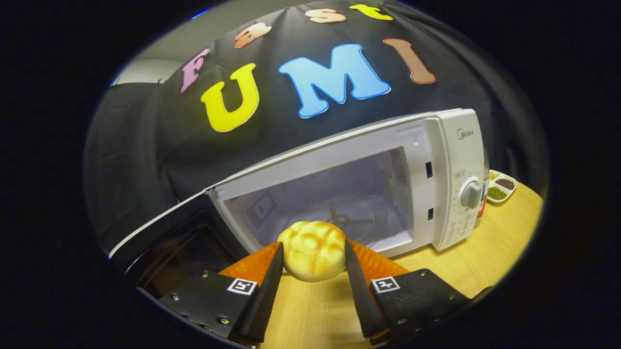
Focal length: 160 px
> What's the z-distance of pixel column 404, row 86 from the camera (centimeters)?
Roughly 39.0 cm
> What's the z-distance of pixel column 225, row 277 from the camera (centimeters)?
Roughly 6.4 cm
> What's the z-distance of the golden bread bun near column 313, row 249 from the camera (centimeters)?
Roughly 11.7 cm
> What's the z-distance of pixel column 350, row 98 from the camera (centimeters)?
Roughly 43.5 cm
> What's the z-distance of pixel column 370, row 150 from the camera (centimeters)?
Roughly 13.8 cm
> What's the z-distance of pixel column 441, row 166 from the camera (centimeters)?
Roughly 13.1 cm
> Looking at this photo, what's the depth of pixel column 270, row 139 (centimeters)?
Roughly 52.4 cm
